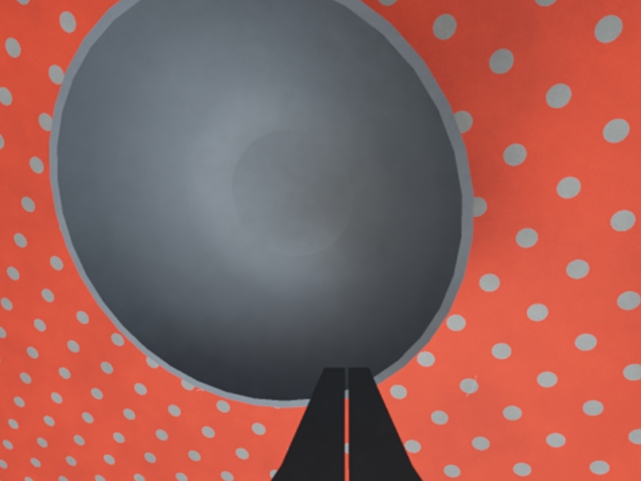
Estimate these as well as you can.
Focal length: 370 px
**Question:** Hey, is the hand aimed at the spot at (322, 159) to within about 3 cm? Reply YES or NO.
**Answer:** NO

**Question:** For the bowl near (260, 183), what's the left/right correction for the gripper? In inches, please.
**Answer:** left by 1.5

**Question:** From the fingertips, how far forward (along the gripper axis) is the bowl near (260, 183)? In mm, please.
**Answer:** 76

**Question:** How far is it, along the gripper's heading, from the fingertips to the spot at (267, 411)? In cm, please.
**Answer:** 6.3

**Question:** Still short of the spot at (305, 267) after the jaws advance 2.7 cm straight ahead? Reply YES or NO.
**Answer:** YES

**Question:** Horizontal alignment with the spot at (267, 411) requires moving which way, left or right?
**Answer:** left

